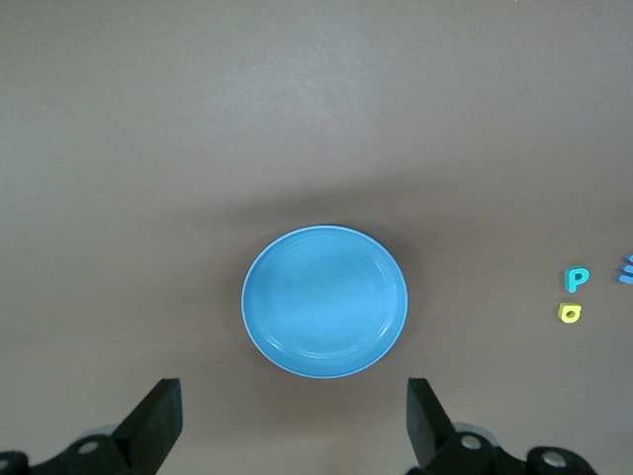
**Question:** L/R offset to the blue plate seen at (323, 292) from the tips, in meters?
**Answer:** right: 0.015 meters

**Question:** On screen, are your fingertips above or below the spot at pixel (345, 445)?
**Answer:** above

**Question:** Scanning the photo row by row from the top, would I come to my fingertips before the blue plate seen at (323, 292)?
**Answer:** no

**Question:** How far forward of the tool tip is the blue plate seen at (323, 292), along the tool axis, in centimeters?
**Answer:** ~30.6 centimeters

